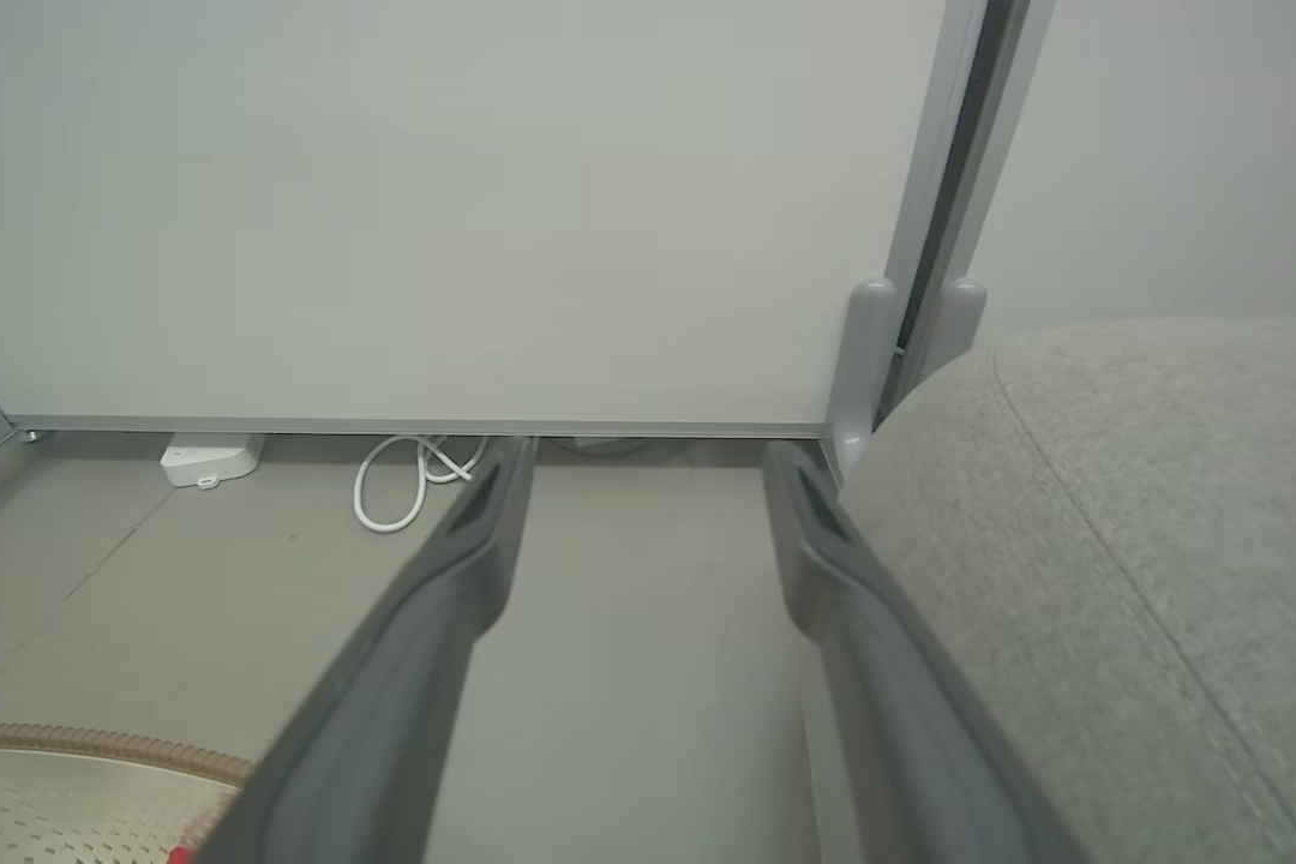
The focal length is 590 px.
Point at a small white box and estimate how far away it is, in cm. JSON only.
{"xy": [207, 457], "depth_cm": 65.7}
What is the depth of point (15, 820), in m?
0.31
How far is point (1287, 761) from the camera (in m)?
0.10
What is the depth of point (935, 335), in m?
0.55
